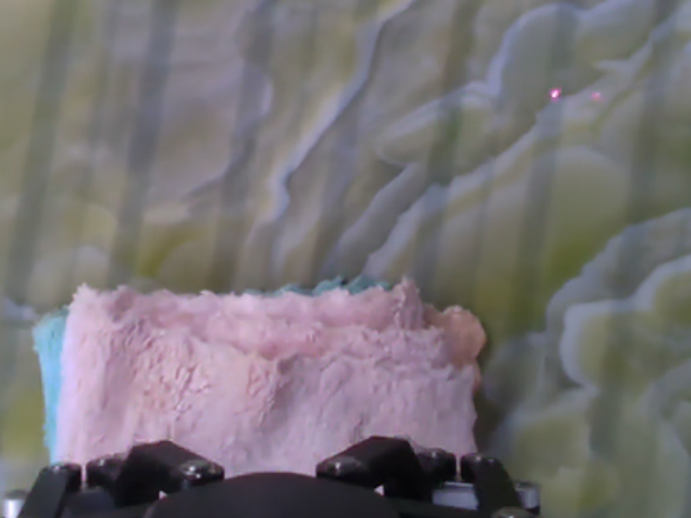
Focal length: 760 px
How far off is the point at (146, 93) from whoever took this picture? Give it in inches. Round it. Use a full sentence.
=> Along the camera's viewing axis, the point at (146, 93) is 12in out.
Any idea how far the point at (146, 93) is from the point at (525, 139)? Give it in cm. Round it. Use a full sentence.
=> A string stretched from the point at (146, 93) to the point at (525, 139) would measure 15cm.
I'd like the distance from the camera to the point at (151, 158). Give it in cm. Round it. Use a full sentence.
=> The z-distance from the camera to the point at (151, 158) is 30cm.
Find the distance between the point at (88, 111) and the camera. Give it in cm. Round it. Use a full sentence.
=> Relative to the camera, the point at (88, 111) sits at a depth of 29cm.
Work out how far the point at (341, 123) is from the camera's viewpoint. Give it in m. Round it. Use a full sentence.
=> The point at (341, 123) has a depth from the camera of 0.30m.
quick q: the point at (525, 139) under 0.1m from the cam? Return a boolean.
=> False
